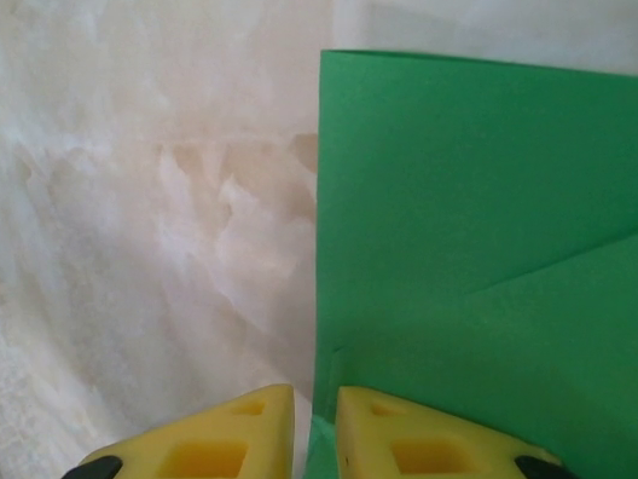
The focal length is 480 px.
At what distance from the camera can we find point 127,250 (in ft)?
0.429

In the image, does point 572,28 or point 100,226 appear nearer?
point 572,28

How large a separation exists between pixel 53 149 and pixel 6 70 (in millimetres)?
33

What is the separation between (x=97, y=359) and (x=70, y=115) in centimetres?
8.4

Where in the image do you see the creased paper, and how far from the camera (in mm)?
(511, 234), 62 mm

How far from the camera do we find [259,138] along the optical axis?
0.088 metres

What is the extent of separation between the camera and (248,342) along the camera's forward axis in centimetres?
10.8

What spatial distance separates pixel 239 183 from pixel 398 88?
0.040 metres

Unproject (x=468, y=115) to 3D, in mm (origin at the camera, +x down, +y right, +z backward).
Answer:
(-16, 19, -61)

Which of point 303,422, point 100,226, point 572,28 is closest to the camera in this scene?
point 572,28

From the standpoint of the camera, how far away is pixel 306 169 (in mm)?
83

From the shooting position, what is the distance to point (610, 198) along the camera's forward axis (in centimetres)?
5.4

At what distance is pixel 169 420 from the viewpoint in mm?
143

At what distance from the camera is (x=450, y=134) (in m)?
0.063

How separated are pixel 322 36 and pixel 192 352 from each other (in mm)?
86

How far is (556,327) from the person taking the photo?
62 millimetres

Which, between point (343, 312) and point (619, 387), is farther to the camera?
point (343, 312)

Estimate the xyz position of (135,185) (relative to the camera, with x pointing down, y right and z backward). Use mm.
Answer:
(-14, -46, -119)
